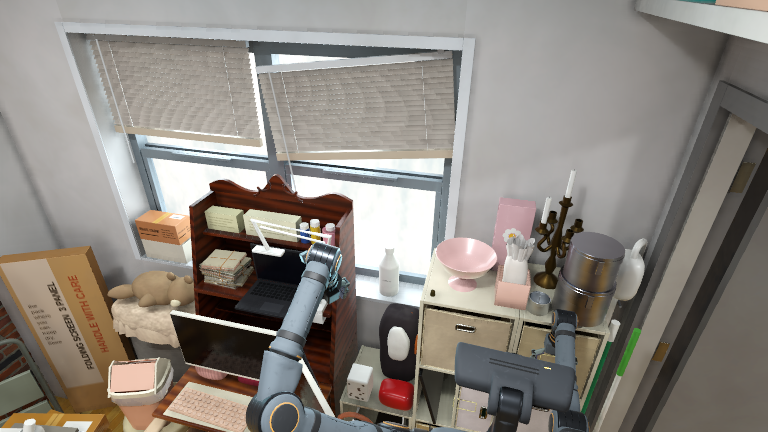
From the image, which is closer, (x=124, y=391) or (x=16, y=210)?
(x=124, y=391)

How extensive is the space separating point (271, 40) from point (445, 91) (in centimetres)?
68.1

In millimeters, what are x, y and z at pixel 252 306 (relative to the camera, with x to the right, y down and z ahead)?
(-558, 384, 1788)

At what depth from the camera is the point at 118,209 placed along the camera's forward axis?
222.9 centimetres

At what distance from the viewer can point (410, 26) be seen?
1443mm

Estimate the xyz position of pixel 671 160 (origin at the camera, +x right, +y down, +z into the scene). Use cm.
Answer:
(98.2, -19.0, 144.0)

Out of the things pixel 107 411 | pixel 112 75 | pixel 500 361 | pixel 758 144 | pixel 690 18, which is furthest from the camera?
pixel 107 411

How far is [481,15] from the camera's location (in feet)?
4.507

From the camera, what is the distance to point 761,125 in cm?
101.9

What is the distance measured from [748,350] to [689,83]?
98.3 centimetres

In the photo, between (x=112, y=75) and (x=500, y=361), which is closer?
(x=500, y=361)

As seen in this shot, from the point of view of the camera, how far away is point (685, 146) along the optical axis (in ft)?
4.621

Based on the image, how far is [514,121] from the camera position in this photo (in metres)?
1.508

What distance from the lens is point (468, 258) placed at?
5.346ft

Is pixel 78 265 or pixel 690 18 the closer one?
pixel 690 18

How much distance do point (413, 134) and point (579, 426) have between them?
3.732 ft

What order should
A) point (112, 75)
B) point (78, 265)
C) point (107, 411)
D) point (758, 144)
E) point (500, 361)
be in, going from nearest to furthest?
point (500, 361), point (758, 144), point (112, 75), point (78, 265), point (107, 411)

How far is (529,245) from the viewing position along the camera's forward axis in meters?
1.421

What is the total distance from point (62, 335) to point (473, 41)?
2594 millimetres

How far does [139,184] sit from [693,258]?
2544 mm

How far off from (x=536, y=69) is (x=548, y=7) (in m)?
0.186

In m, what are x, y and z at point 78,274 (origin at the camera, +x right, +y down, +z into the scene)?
(-1.583, 0.303, 2.184)

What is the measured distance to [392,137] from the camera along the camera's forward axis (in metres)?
1.742
